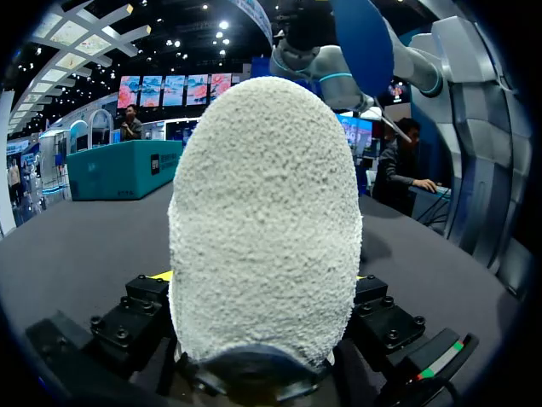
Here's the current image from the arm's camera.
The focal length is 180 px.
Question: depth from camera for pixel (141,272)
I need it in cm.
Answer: 13.6 centimeters

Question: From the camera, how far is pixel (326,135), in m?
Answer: 0.054 meters

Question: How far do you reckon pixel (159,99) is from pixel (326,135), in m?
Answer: 5.755 meters

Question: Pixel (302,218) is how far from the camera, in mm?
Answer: 50 millimeters

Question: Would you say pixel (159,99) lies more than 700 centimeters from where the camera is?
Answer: Nope

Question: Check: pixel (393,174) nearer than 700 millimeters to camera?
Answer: Nope

